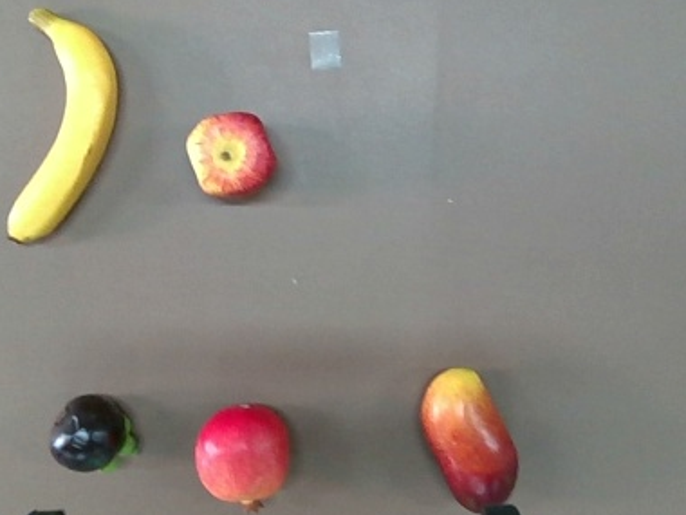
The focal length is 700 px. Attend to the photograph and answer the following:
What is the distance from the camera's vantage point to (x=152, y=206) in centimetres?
58.8

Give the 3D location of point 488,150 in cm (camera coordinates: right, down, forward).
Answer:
(11.9, -8.8, 57.9)

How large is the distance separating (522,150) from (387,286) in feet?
0.517

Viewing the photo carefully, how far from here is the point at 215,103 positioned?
1.896ft

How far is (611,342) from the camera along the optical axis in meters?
0.595

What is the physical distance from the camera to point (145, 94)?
57.8 centimetres

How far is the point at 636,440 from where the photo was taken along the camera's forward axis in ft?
1.983

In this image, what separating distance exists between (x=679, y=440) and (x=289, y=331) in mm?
347

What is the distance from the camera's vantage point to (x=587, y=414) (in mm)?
602

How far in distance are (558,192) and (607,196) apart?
0.040 metres

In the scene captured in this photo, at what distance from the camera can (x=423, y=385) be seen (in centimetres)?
60.2

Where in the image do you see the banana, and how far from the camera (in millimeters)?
(69, 125), 547 millimeters

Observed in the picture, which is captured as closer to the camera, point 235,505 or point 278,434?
point 278,434

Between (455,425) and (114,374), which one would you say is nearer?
(455,425)

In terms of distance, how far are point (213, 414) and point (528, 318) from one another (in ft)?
0.926

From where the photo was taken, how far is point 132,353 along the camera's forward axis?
0.602 m

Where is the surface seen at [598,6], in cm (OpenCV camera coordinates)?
(20.5, -20.2, 56.6)

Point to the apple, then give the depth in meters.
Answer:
(231, 154), 0.521 meters
